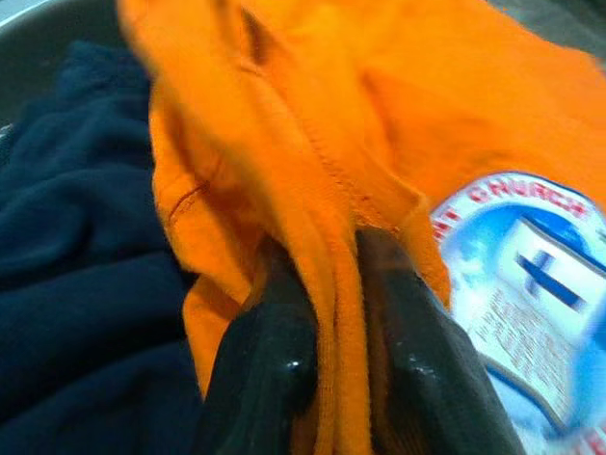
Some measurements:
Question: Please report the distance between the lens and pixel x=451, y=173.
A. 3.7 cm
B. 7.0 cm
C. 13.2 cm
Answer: C

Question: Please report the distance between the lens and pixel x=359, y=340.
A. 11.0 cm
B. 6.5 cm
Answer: B

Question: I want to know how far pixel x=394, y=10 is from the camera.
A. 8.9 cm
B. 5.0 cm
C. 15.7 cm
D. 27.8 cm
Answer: C

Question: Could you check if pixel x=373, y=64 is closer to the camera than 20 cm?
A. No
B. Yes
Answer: B

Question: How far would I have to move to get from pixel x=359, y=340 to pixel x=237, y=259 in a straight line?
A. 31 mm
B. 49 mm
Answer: B

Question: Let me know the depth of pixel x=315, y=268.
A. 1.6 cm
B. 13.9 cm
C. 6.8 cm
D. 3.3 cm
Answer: C

